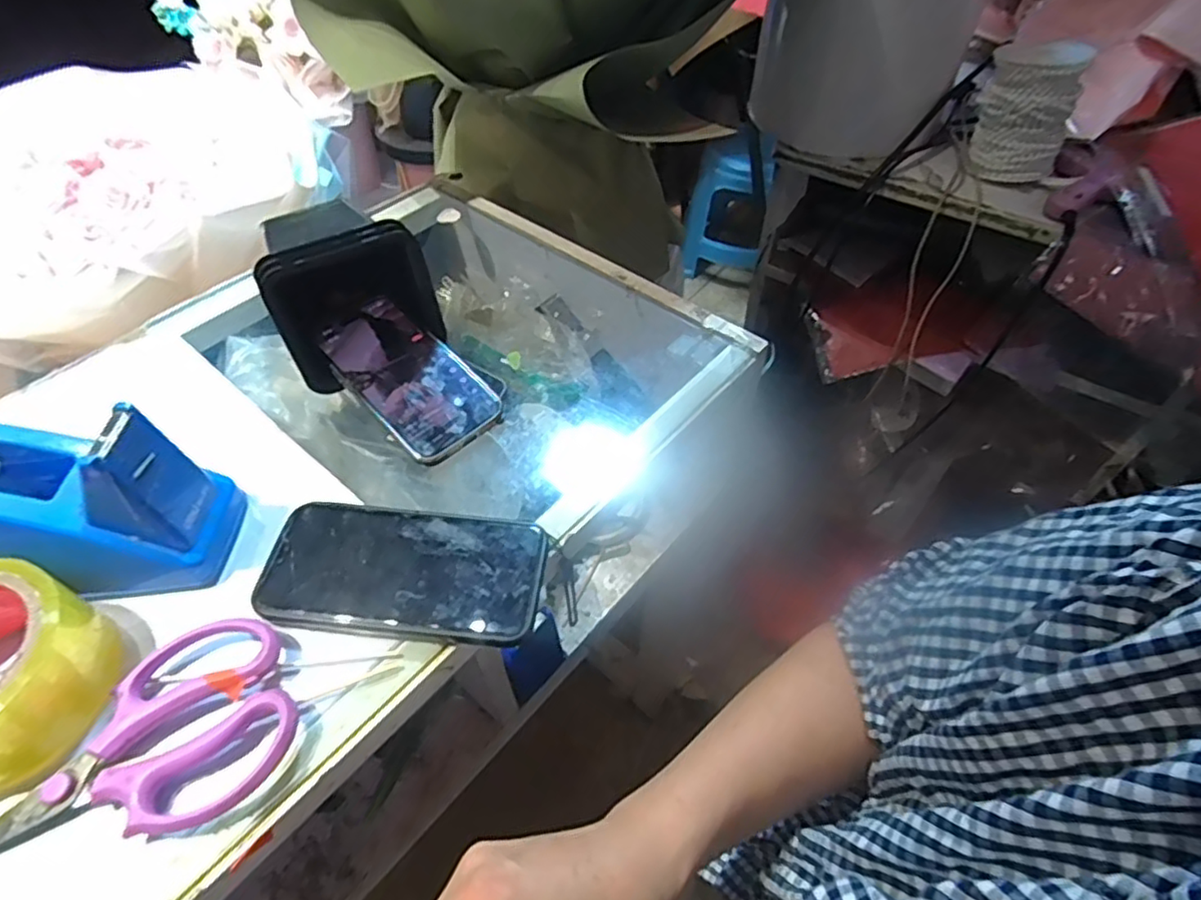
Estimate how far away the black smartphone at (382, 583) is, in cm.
37.3
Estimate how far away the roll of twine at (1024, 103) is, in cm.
68.8
